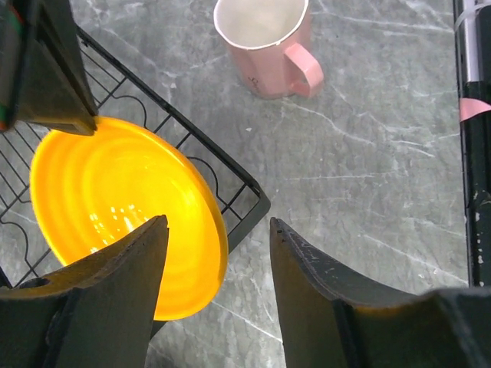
[request] To tow the orange-yellow bowl at x=113, y=178 toward the nearer side edge of the picture, do you pull it left?
A) no
B) yes
[reply] B
[request] To tow the orange-yellow bowl at x=113, y=178 further from the centre of the photo, which side of it should the rope be tied to, left or right?
A) left
B) right
[reply] A
